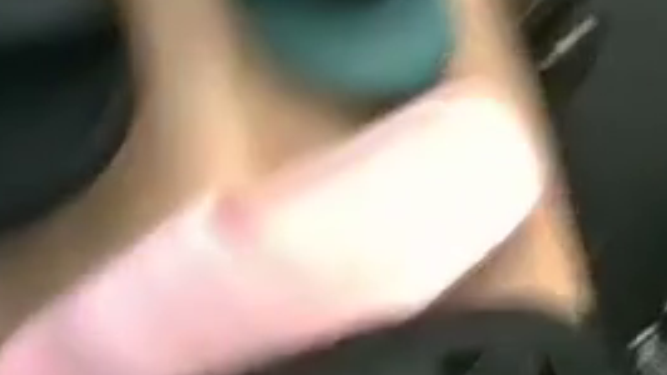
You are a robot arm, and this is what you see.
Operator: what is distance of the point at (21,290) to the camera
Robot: 37.4 cm.
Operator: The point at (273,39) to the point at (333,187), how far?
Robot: 7.5 cm.
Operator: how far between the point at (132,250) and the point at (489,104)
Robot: 16.3 cm.
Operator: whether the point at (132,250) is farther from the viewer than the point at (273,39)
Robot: No.
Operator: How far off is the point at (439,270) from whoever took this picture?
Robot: 34.9 cm.
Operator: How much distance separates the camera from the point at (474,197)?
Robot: 35.5 cm.
